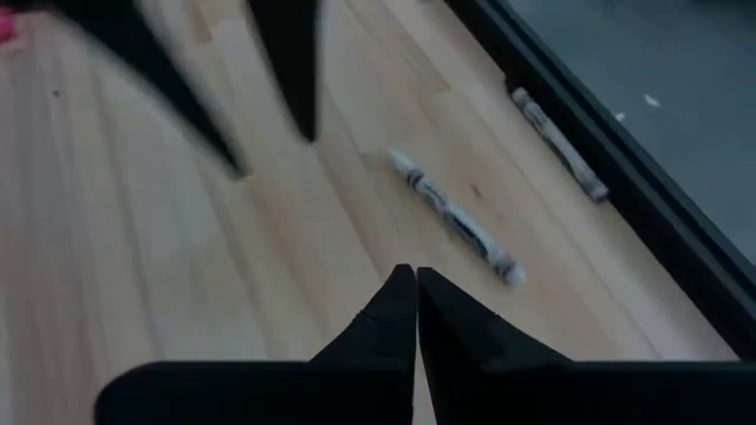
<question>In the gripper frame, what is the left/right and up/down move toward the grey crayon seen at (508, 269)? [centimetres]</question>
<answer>It's 4.7 cm to the right and 3.0 cm down.</answer>
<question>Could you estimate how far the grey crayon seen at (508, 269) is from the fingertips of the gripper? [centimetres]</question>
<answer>It measures 8.3 cm.</answer>
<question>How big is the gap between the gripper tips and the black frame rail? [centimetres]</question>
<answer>14.9 cm, roughly.</answer>
